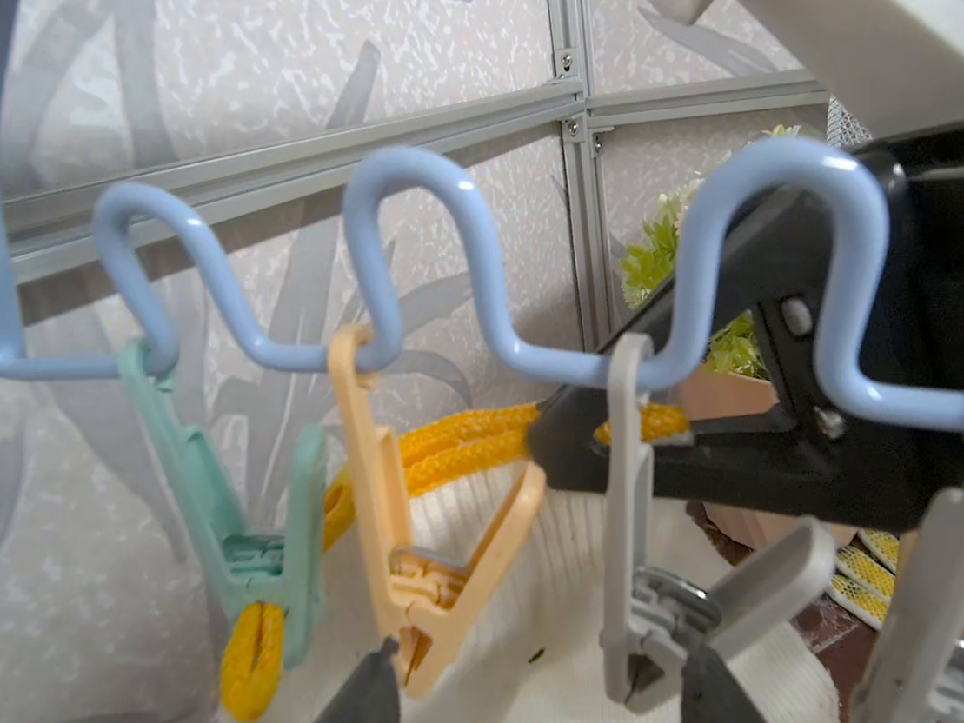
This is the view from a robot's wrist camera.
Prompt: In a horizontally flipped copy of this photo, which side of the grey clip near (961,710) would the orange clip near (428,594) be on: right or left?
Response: right

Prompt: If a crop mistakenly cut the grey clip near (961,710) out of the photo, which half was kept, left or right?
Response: left

